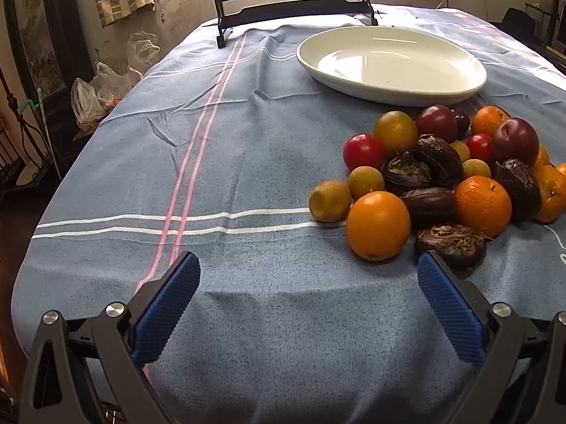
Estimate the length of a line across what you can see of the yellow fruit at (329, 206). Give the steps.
Real size ≈ 2.6 cm
Endpoints: (329, 181), (329, 222)
Size in pixels = 222 - 181 = 41 px
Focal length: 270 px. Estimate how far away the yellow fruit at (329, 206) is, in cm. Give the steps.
Distance = focal length · real size / size in pixels = 270 · 2.6 / 41 = 17.1 cm
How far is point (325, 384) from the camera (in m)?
0.093
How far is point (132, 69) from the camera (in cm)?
94.1
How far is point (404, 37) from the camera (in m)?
0.388
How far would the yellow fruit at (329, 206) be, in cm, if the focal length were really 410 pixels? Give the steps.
Distance = focal length · real size / size in pixels = 410 · 2.6 / 41 = 26.0 cm
